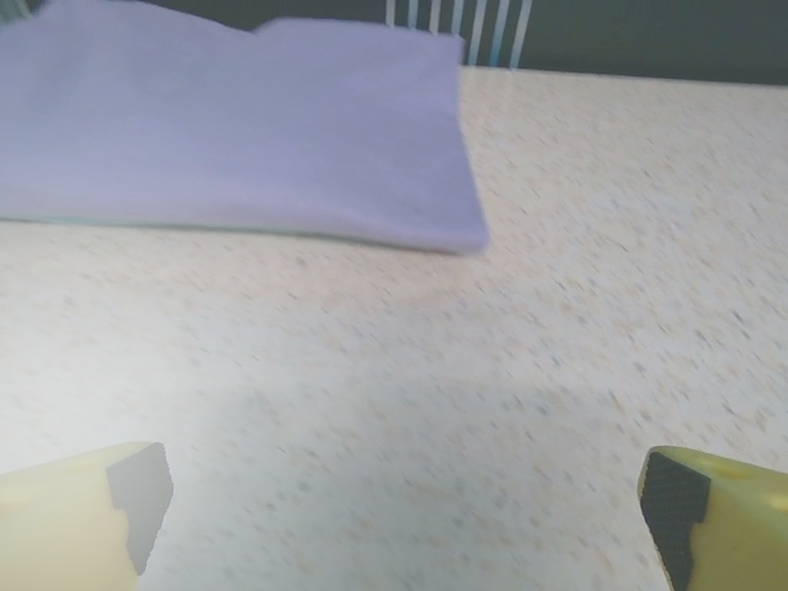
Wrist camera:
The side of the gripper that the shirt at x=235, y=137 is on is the left.
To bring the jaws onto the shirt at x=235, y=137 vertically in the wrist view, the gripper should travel 3.4 centimetres up.
